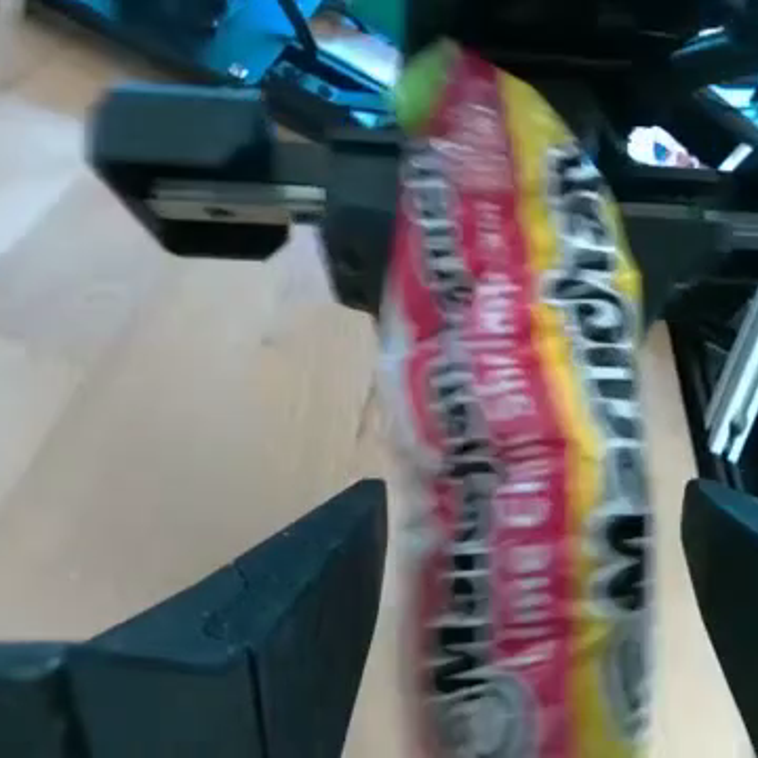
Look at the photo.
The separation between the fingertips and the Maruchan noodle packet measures 1.7 cm.
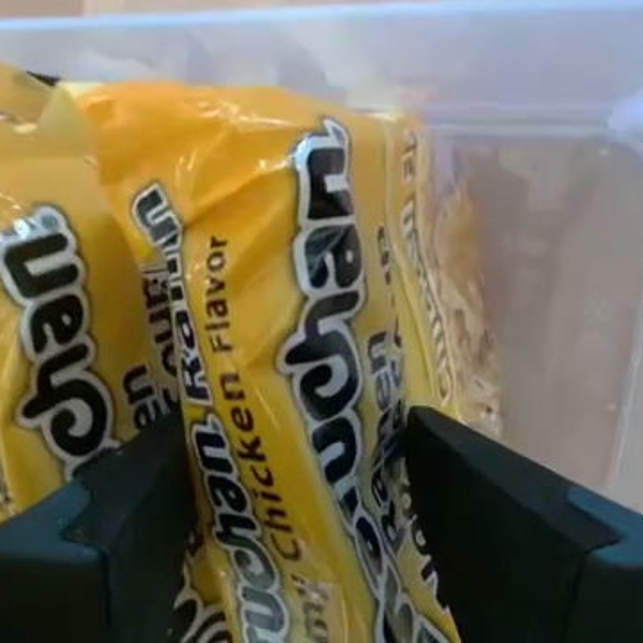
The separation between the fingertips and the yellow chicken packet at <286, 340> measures 3.5 cm.
